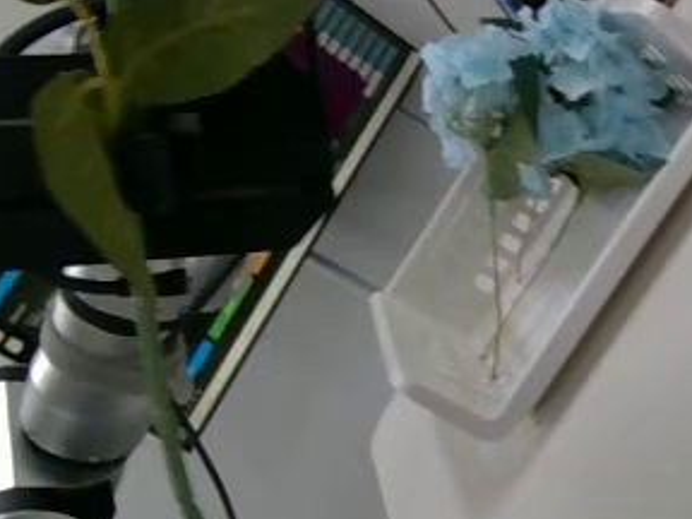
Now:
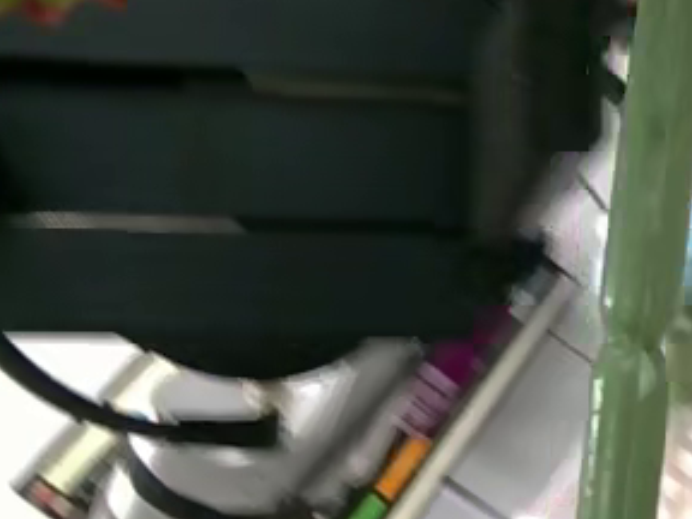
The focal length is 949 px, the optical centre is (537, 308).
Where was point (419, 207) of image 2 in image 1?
[267, 185]
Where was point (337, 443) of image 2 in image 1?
[222, 275]
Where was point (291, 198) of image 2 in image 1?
[197, 188]
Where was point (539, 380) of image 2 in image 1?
[392, 152]
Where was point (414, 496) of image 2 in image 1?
[281, 270]
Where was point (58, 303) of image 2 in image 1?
[77, 254]
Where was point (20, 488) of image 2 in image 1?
out of view
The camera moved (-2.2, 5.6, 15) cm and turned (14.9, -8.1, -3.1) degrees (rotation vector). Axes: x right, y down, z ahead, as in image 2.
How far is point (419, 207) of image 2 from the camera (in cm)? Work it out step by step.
Match in image 1: (267, 185)
Lens distortion: small
Corrected for the turn = (267, 185) rotated by (-14.9, 8.1, 3.1) degrees = (408, 423)
Disparity in y = 423 - 207 = 216 px
Pixels from centre = 423 - 308 = 115 px
Depth = (focal length * move down - pixels from centre * move ahead) / disparity = (949 * 5.6 - 115 * 15) / 216 = (5314.4 - 1725) / 216 = 3589.4 / 216 = 16.6 cm
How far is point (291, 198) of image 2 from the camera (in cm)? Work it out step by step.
Match in image 1: (197, 188)
Lens distortion: small
Corrected for the turn = (197, 188) rotated by (-14.9, 8.1, 3.1) degrees = (343, 422)
Disparity in y = 422 - 198 = 224 px
Pixels from centre = 422 - 308 = 114 px
Depth = (focal length * move down - pixels from centre * move ahead) / disparity = (949 * 5.6 - 114 * 15) / 224 = (5314.4 - 1710) / 224 = 3604.4 / 224 = 16.1 cm
